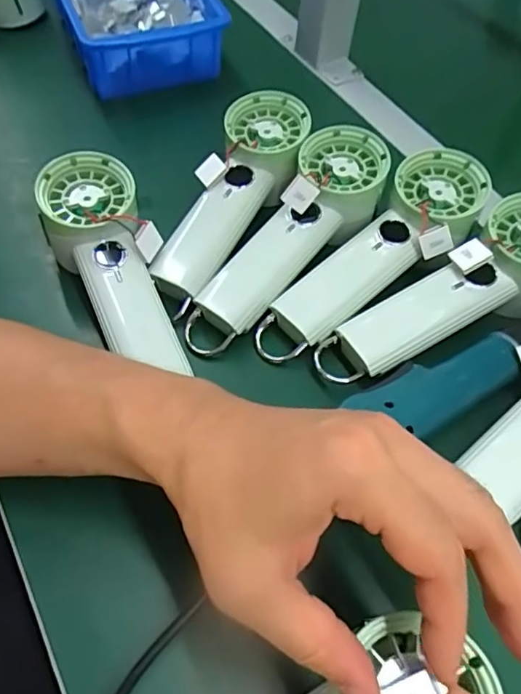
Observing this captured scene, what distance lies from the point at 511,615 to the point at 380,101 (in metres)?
0.512

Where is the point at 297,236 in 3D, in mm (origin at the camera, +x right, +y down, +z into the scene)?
(25, -76, 383)

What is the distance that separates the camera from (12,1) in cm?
53.2

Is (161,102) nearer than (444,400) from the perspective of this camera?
No

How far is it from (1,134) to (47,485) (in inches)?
16.30

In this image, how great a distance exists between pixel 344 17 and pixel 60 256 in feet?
1.173

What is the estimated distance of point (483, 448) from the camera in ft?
1.052

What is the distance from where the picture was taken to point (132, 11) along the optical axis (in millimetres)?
535

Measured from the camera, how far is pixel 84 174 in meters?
0.374

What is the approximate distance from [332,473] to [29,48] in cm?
57.6

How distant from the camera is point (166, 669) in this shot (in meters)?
0.274

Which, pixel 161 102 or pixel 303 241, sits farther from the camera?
pixel 161 102

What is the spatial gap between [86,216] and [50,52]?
0.313 meters

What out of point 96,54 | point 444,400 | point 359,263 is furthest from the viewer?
point 96,54

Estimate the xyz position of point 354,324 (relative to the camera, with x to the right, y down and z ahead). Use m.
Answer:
(0.060, -0.015, 0.367)

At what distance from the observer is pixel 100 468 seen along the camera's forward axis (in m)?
0.258

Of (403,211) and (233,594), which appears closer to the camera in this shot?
(233,594)

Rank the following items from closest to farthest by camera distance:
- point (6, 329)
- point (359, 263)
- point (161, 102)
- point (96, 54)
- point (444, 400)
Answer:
point (6, 329)
point (444, 400)
point (359, 263)
point (96, 54)
point (161, 102)

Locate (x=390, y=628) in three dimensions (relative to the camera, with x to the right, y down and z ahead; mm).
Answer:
(54, 117, 237)

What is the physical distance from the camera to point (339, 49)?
54.8cm

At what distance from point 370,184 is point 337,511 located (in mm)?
264

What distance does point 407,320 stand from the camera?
36.1cm

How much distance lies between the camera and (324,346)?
364 millimetres
